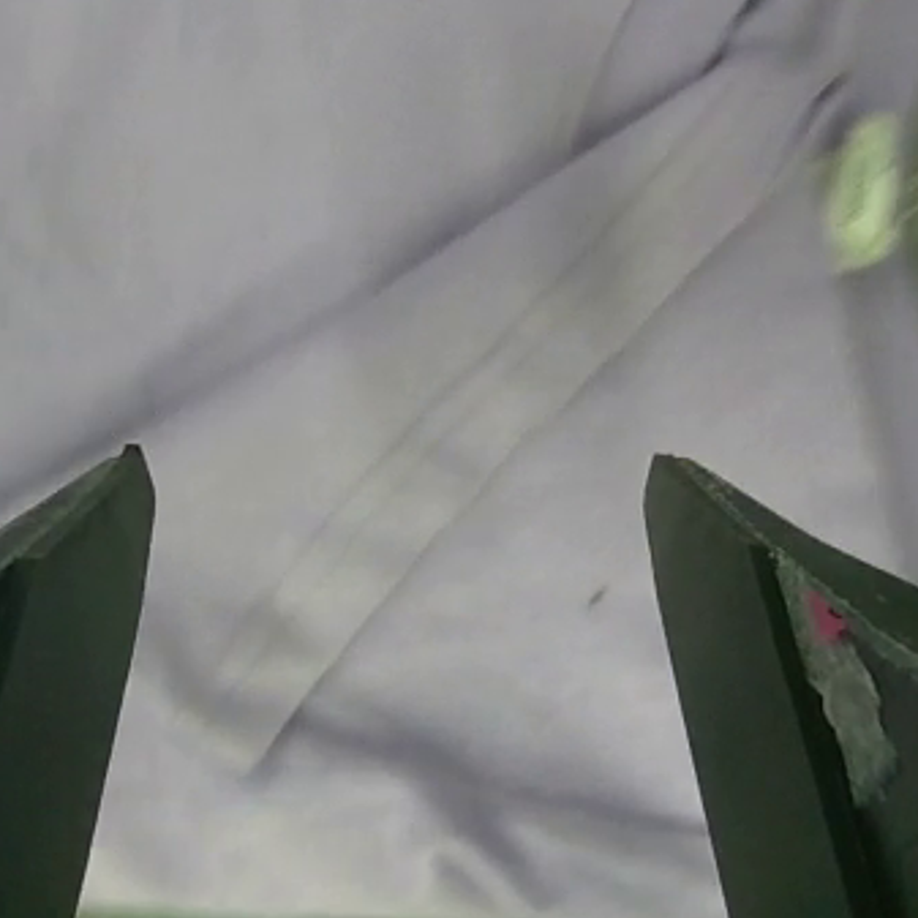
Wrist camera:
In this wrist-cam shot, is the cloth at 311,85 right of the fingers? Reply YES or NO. NO
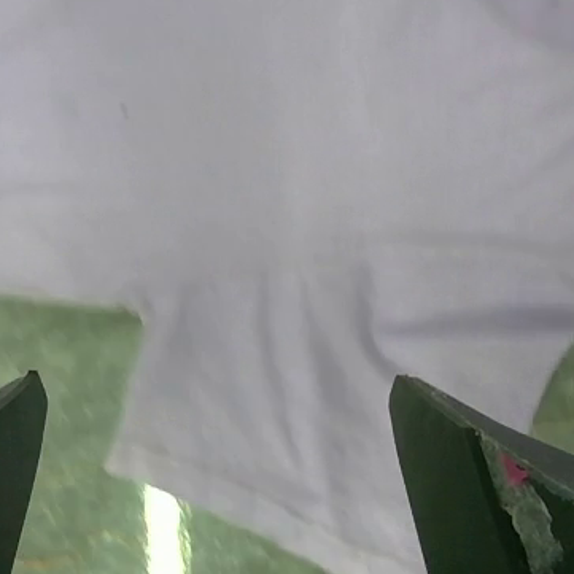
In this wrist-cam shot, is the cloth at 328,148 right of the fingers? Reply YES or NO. YES
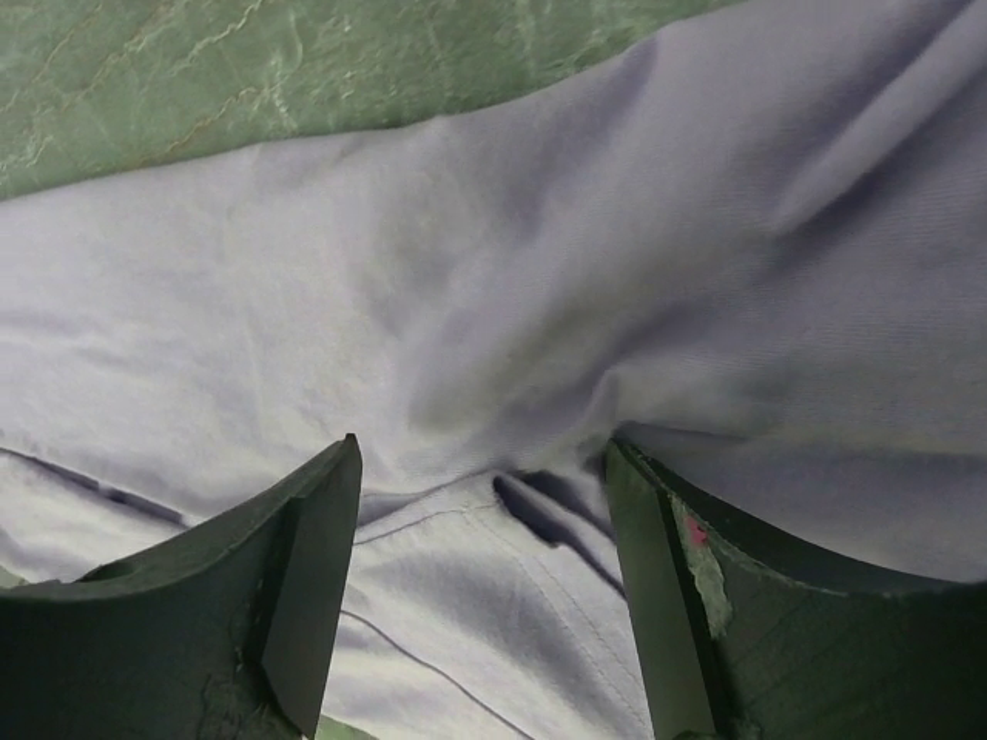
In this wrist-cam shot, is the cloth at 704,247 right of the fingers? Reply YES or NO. YES
